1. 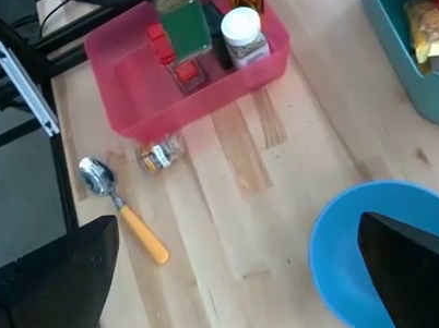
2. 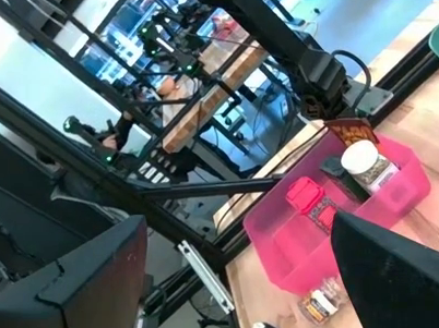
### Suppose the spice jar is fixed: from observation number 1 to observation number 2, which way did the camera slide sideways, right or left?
left

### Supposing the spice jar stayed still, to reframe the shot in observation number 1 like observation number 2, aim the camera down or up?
up

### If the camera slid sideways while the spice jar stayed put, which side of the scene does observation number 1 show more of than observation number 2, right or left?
right

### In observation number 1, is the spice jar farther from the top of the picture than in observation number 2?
no

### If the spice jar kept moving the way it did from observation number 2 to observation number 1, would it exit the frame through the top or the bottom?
the top

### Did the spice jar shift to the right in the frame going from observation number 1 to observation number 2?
yes

